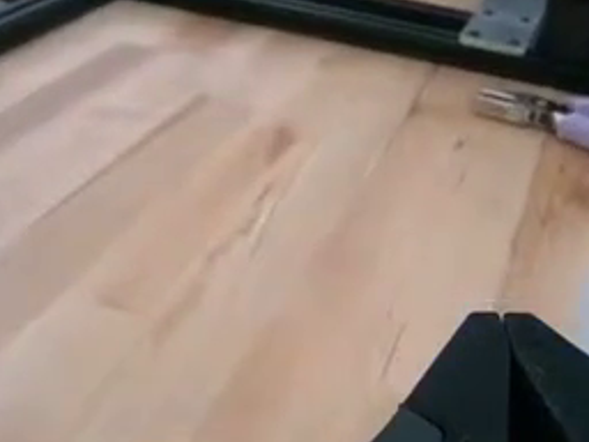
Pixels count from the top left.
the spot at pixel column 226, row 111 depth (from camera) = 19 inches
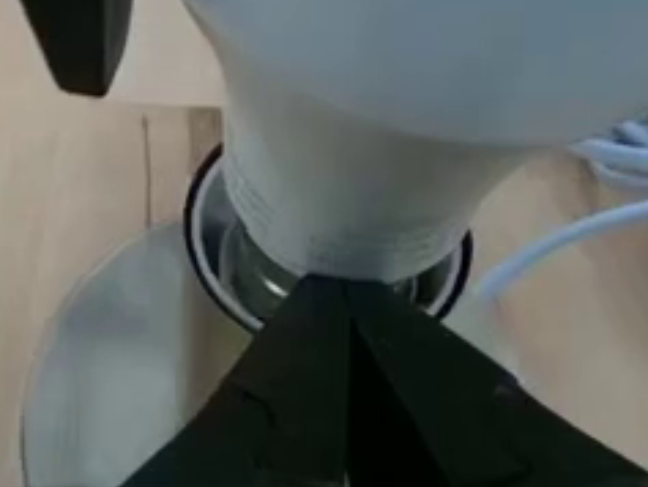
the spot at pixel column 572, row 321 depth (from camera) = 9 inches
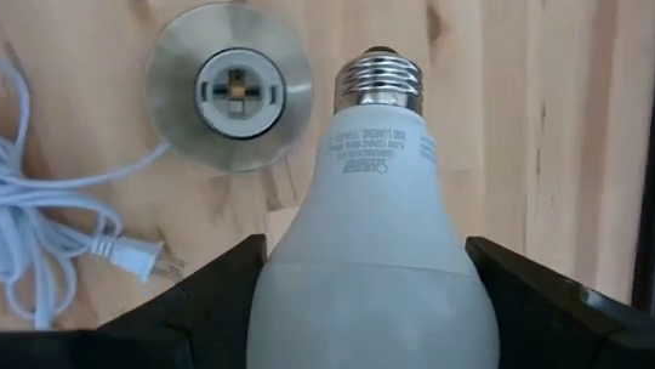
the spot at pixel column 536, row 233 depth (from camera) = 14 inches
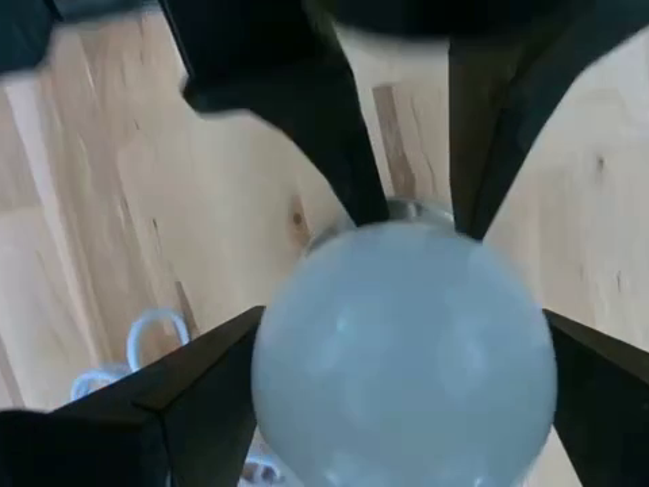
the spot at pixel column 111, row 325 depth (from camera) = 10 inches
